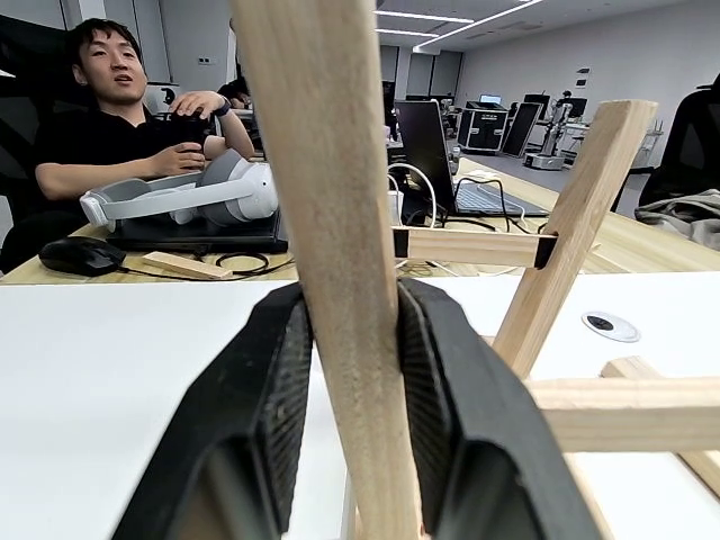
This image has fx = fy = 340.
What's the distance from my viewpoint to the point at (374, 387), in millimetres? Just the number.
92
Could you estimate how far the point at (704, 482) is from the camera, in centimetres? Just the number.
22.8
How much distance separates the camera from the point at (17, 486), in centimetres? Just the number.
19.3
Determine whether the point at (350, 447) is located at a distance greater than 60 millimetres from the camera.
Yes.
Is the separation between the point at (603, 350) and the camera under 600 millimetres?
Yes.
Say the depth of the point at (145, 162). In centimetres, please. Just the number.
81.9
